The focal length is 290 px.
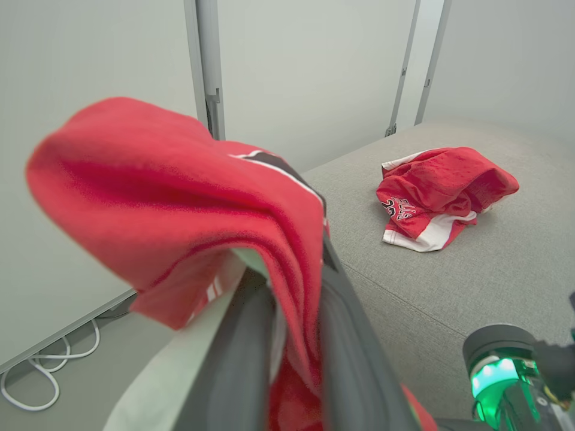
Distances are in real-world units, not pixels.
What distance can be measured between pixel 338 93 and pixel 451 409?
98.5 cm

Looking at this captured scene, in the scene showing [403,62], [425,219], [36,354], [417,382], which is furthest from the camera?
[403,62]

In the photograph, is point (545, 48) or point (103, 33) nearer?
point (103, 33)

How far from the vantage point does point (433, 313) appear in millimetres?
354

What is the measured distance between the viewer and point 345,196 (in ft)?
1.782

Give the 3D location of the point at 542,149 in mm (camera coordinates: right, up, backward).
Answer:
(772, 198, -815)

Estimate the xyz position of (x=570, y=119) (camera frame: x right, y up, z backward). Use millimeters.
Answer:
(1100, 373, -1024)

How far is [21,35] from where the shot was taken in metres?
0.410

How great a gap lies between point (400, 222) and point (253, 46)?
570mm

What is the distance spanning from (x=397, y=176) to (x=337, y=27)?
0.698 metres

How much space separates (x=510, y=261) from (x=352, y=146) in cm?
97.6

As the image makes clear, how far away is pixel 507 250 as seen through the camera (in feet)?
1.349

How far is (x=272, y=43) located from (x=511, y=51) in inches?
39.21

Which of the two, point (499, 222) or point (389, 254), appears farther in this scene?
point (499, 222)

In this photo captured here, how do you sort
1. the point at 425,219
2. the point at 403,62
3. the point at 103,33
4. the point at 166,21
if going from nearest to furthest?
the point at 425,219 → the point at 103,33 → the point at 166,21 → the point at 403,62

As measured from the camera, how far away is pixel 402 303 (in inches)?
14.71

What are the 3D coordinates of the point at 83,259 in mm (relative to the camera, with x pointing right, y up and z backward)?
(-415, -90, -608)

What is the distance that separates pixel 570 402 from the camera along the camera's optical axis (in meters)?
0.081

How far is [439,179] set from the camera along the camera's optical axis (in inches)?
15.92

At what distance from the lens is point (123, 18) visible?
1.625 feet

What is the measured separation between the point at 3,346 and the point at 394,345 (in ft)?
2.304

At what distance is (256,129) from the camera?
0.827 metres
